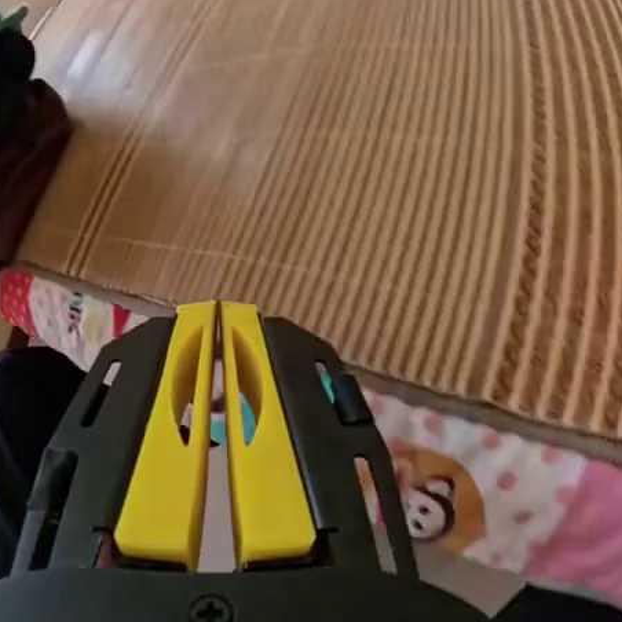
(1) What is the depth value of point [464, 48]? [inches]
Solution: 9.1
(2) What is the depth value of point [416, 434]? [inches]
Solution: 7.3
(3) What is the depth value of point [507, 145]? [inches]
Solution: 8.1
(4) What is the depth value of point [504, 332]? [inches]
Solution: 7.2
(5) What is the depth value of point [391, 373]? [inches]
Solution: 7.6
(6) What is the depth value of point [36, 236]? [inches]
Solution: 15.0
